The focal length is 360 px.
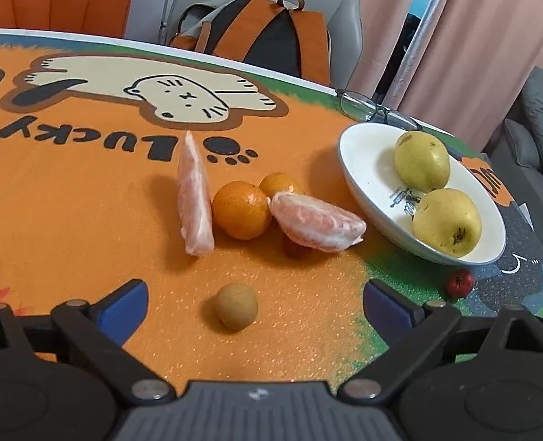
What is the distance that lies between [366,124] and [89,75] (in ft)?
1.095

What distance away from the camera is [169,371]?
184 mm

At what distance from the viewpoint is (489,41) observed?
4.659 ft

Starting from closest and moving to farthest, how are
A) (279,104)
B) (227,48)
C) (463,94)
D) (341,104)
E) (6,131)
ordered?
1. (6,131)
2. (279,104)
3. (341,104)
4. (227,48)
5. (463,94)

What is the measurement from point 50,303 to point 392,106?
1776mm

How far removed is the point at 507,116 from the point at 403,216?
6.793 ft

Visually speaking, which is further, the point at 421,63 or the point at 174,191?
the point at 421,63

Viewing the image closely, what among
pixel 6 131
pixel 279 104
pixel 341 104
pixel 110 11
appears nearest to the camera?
pixel 6 131

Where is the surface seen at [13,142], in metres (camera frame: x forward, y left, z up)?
(0.260, 0.231, 0.067)

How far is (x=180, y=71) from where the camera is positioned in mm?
438

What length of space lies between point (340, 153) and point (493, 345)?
0.266 metres

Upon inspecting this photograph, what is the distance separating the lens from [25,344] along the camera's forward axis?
0.067 metres

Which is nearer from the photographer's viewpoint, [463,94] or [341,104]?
[341,104]

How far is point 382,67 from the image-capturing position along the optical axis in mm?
1565

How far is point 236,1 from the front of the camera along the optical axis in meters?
0.724

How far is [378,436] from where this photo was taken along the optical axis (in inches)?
1.95

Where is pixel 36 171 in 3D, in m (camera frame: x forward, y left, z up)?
(0.247, 0.191, 0.037)

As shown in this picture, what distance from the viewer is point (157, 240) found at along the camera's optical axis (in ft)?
0.801

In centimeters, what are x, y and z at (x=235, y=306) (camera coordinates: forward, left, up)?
(20.6, 2.1, -5.0)

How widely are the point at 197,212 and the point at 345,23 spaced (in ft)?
2.416

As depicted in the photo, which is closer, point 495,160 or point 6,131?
point 6,131

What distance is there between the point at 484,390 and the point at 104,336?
0.274ft

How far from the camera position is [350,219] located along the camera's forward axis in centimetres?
26.1
